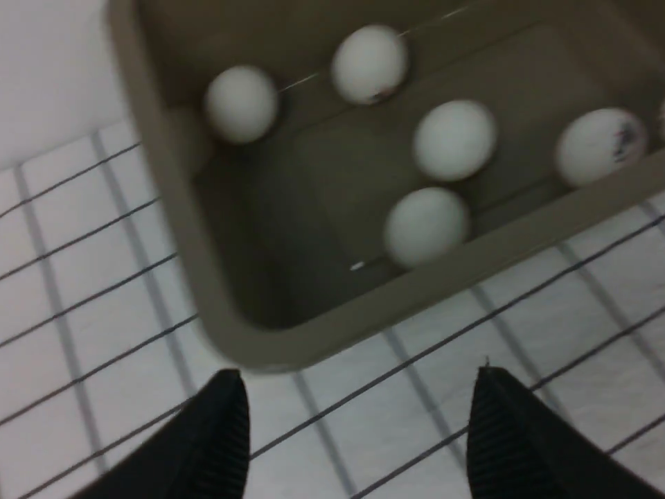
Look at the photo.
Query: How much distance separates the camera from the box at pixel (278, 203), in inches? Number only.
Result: 13.5
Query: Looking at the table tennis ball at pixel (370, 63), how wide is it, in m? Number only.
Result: 0.045
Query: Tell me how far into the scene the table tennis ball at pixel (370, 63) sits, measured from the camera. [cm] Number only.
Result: 33.9
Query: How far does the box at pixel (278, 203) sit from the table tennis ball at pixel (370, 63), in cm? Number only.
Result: 9.1
